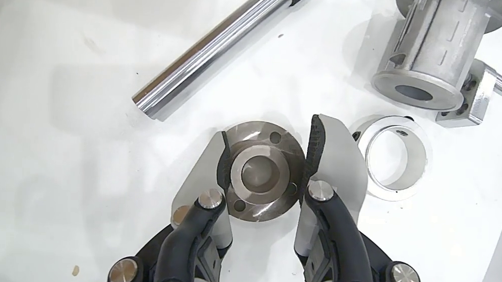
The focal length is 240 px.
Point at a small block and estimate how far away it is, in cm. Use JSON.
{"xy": [476, 102], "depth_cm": 13.2}
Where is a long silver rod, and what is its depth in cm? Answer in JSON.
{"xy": [278, 1], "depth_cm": 12.8}
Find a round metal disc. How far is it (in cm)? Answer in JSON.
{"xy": [262, 171], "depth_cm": 10.6}
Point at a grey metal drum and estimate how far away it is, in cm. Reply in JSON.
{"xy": [438, 46], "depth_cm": 10.8}
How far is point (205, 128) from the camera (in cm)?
13.6
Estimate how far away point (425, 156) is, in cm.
14.5
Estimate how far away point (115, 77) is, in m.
0.13
